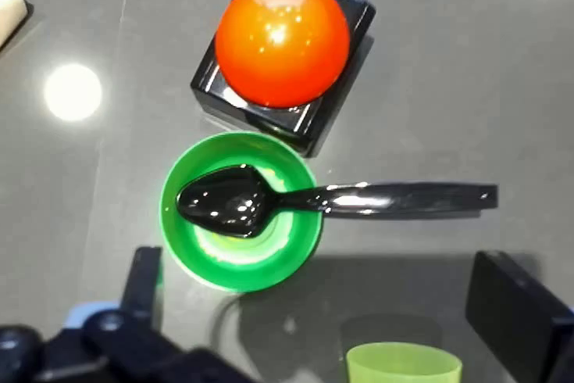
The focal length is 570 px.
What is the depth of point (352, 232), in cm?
46.2
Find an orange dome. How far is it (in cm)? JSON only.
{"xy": [283, 43], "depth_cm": 36.1}
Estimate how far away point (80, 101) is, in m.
0.49
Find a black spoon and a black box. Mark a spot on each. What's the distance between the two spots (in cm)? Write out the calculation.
Black spoon: at (400, 198), depth: about 42.0 cm
Black box: at (290, 120), depth: about 40.3 cm
Difference in the image plane: about 9.9 cm
Depth difference = 42.0 - 40.3 = 1.7 cm
Straight-line distance = sqrt(difference in the image plane^2 + depth difference^2) = sqrt(9.9^2 + 1.7^2) = 10.0 cm
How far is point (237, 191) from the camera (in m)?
0.44
